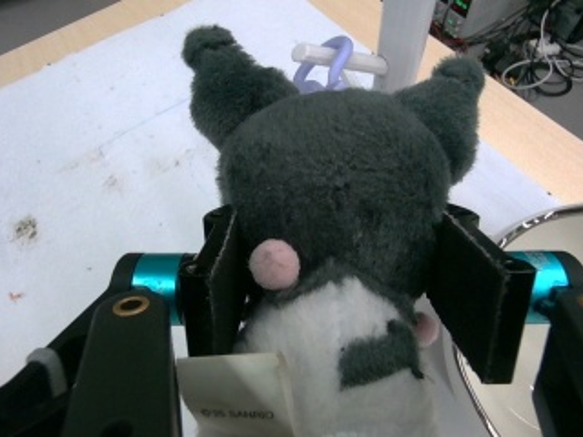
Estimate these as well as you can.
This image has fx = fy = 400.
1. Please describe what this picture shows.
A gripper with black jaws and teal accents holds a dark grey and white plush toy above a white work surface, with a shiny-rimmed round container at the right and cables in the background.
2. Which is farther from the spot the photo was taken from, the surface at <210, 106> or the plush at <332, 193>?
surface at <210, 106>
3. For the log: distance between the surface at <490, 60> and the plush at <332, 193>? Give it in cm. Number only.
140.3
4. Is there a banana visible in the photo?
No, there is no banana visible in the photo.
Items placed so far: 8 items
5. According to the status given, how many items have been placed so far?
8 items
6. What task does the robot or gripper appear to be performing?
Grasping a stuffed toy
